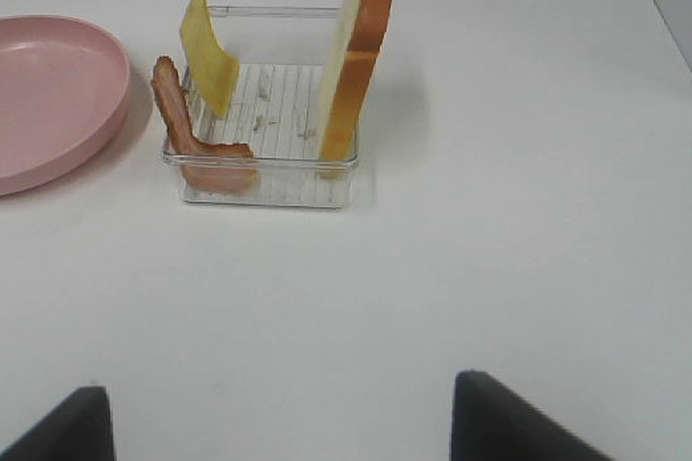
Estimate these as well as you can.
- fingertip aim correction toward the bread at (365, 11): 6.2 centimetres right / 6.4 centimetres up
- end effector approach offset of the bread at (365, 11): 32.4 centimetres
